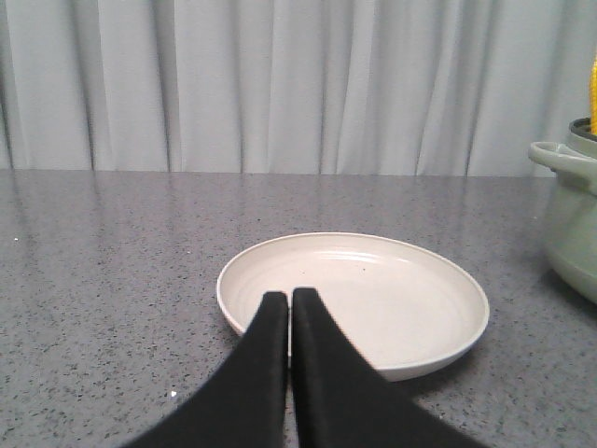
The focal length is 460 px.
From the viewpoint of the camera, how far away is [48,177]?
2.343 ft

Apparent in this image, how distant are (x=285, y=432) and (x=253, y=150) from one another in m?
0.56

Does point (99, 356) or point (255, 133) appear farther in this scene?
point (255, 133)

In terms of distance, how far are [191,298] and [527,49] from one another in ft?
2.03

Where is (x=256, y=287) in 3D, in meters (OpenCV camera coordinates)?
(-0.024, 0.067, 0.373)

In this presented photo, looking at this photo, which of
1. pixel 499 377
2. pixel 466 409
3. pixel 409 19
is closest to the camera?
pixel 466 409

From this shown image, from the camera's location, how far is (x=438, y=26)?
2.247 feet

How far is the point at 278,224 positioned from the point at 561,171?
294 mm

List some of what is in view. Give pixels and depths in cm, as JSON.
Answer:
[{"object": "white plate", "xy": [374, 289], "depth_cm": 38.1}]

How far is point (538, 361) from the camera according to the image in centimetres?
30.8

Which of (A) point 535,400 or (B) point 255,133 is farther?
(B) point 255,133

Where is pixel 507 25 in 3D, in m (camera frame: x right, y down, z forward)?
(0.326, -0.267, 0.686)

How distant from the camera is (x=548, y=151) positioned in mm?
350

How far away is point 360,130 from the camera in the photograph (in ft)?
2.41

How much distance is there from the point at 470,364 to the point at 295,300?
0.24m

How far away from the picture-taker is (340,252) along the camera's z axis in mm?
430

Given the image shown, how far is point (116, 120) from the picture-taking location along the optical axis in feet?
2.39

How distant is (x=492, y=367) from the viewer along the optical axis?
0.990 ft
